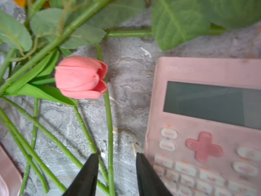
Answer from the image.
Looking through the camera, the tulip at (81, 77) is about 86 mm away.
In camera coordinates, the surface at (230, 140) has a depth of 84 mm.
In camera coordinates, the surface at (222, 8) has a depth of 72 mm.
